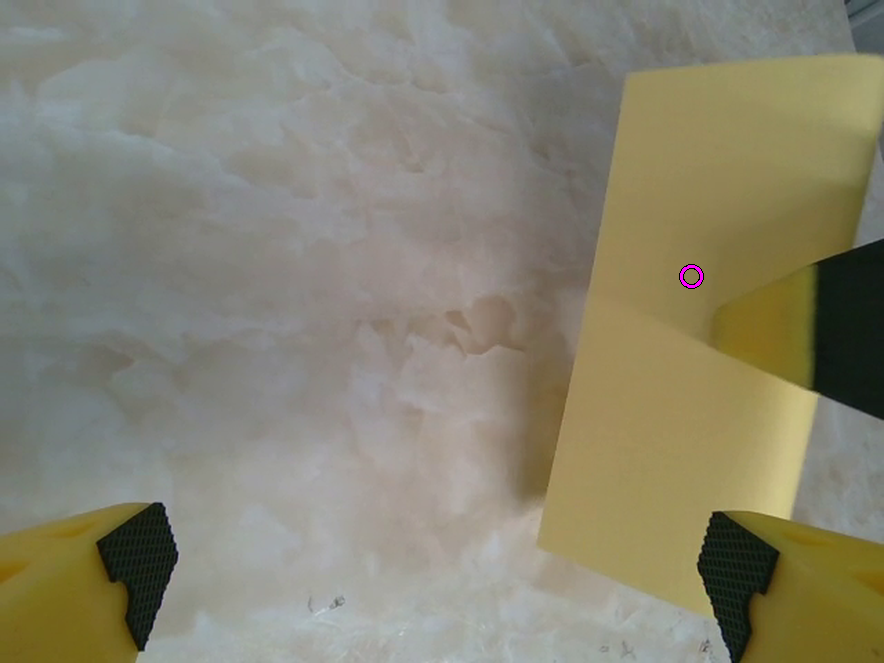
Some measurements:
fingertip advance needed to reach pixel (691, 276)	11 centimetres
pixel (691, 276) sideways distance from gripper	right 9 centimetres
